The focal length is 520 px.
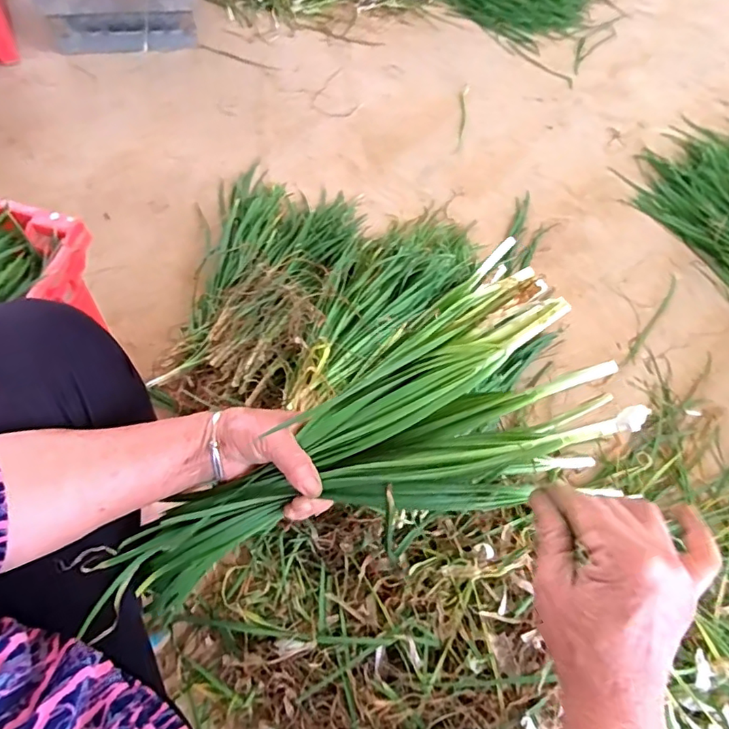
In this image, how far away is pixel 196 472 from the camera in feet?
1.417

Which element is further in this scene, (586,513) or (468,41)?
(468,41)

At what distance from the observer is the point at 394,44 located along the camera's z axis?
5.384ft

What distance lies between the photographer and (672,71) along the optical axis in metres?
1.680

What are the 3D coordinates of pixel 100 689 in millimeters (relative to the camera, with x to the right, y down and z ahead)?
(-165, 203, 324)

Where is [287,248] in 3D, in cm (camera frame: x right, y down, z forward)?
(-16.1, -24.3, 108.6)

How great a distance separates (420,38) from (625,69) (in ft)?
2.182

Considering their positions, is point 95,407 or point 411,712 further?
point 411,712

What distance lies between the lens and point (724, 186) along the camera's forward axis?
1.307 meters

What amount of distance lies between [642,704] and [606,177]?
4.553 ft

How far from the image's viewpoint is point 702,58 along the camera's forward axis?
5.741ft

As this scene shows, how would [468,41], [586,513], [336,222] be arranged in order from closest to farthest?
[586,513] → [336,222] → [468,41]

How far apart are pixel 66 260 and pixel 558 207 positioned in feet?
3.610

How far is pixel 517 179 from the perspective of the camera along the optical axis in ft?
4.398

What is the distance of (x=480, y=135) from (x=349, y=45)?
0.583m

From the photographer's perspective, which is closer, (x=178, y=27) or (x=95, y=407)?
(x=95, y=407)

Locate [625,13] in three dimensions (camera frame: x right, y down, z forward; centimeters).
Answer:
(96.0, -128.9, 189.9)

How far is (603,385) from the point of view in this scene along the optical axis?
40.67 inches

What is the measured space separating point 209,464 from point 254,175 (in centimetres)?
99.9

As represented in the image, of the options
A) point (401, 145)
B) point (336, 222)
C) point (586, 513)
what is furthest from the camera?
point (401, 145)

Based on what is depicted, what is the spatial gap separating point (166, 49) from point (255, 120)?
431mm

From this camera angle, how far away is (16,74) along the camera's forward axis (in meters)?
1.479

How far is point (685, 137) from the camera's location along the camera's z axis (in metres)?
1.466
